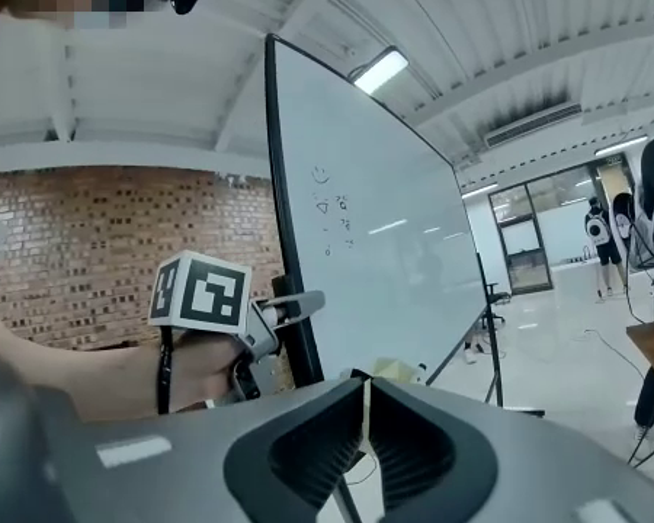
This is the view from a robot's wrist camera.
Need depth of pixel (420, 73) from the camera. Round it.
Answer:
55in
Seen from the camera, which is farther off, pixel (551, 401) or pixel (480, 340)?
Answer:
pixel (480, 340)
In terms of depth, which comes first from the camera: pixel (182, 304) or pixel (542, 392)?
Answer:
pixel (182, 304)
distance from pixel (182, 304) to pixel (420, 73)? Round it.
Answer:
86in
